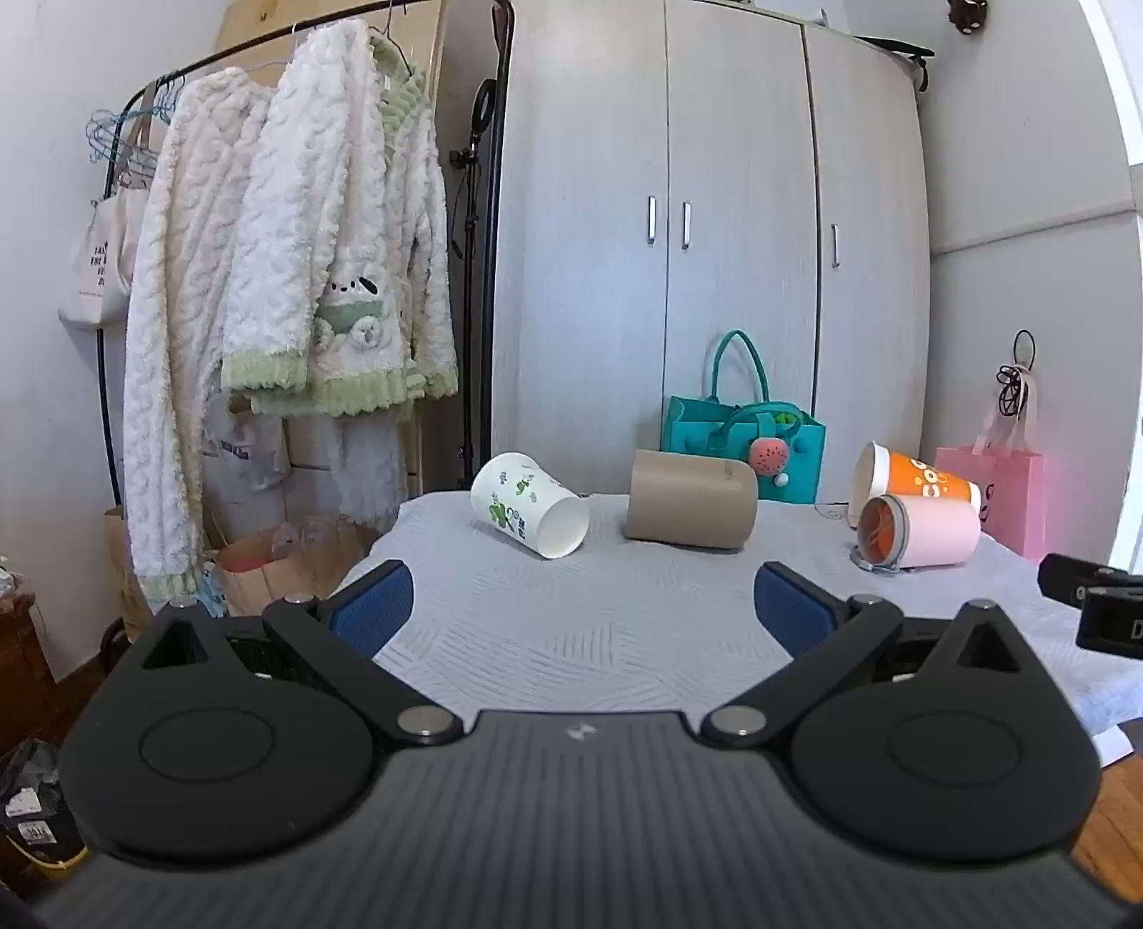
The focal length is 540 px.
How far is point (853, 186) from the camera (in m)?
1.029
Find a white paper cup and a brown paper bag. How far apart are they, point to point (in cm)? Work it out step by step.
White paper cup: at (518, 498), depth ≈ 40.6 cm
Brown paper bag: at (331, 547), depth ≈ 98.2 cm
Gap across the image ≈ 48.5 cm
Depth gap = 98.2 - 40.6 = 57.6 cm
Distance = sqrt(gap across the image^2 + depth gap^2) = sqrt(48.5^2 + 57.6^2) = 75.3 cm
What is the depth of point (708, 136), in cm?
98.6
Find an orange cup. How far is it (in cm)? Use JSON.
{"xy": [883, 472], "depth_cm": 45.9}
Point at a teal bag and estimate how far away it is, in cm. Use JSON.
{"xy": [708, 427], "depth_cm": 89.5}
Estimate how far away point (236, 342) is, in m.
0.565
